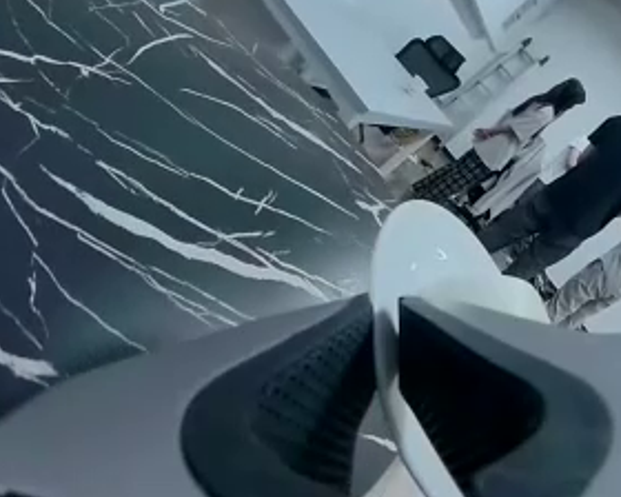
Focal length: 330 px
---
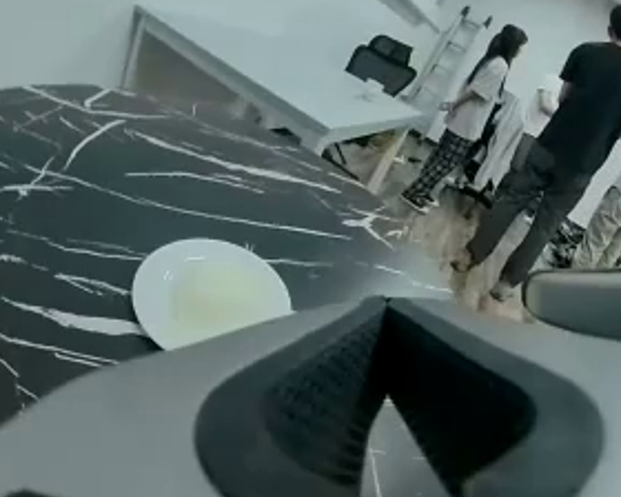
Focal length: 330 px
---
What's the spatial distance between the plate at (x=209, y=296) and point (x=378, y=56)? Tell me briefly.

Approximately 91.7in.

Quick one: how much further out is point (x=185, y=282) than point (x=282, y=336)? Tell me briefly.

About 9.9in.

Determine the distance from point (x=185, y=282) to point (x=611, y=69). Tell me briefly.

That's roughly 78.6in.

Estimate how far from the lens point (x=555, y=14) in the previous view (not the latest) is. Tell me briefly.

110.5in or so.

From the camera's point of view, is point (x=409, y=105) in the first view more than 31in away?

yes

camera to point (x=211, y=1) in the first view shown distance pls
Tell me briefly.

Roughly 45.9in.

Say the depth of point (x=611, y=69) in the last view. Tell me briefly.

I'd say 43.0in.

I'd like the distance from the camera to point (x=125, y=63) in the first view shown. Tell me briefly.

The camera is 14.7in from point (x=125, y=63) in the first view shown.

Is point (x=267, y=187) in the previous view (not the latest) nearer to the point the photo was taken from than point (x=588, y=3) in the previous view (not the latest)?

yes

